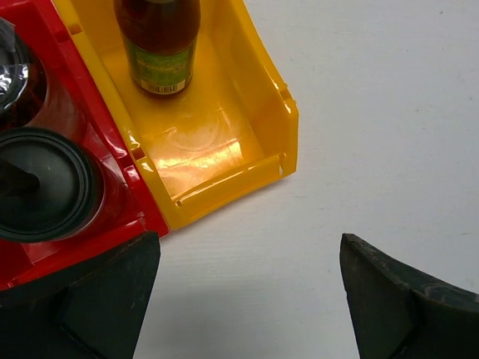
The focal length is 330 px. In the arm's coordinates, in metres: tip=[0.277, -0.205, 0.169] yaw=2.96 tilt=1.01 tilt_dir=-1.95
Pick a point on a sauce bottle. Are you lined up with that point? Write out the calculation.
Sauce bottle: at (160, 29)
Going straight down, the gripper lands at: (206, 236)
Gap right in the image ≈ -0.043 m
Gap up in the image ≈ 0.123 m
Image right, in the arm's axes = (cos(yaw), sin(yaw)) = (cos(2.96), sin(2.96)) = (-0.984, 0.181)
Image up, in the arm's axes = (-sin(yaw), cos(yaw)) = (-0.181, -0.984)
Move = gap right × image right + gap up × image up = -0.043 × (-0.984, 0.181) + 0.123 × (-0.181, -0.984) = (0.020, -0.129) m
Target = tip + move = (0.277, -0.205) + (0.020, -0.129) = (0.297, -0.334) m
Distance to move = √(0.020² + (-0.129)²) = 0.131 m
Lined up (within 0.02 m)? 0.131 ≥ 0.02, so no
